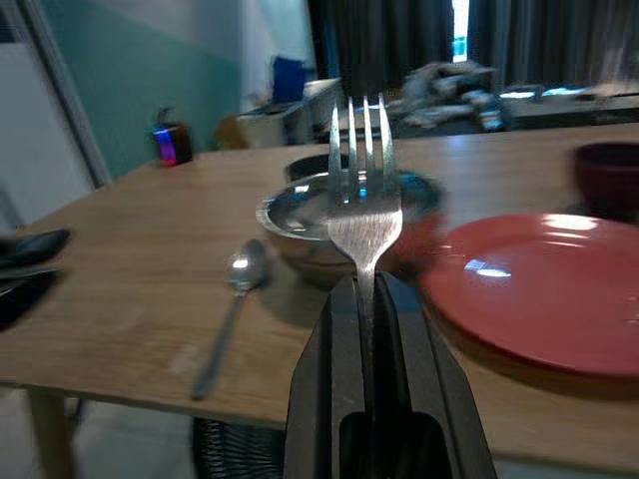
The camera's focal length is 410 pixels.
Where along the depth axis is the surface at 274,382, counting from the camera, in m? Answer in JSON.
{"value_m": 0.253}
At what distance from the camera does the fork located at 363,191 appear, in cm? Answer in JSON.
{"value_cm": 13.7}
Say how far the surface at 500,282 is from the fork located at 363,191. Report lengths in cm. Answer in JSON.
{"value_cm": 20.5}
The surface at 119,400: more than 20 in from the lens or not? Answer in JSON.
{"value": false}
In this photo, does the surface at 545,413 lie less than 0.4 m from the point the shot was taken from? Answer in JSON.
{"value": true}
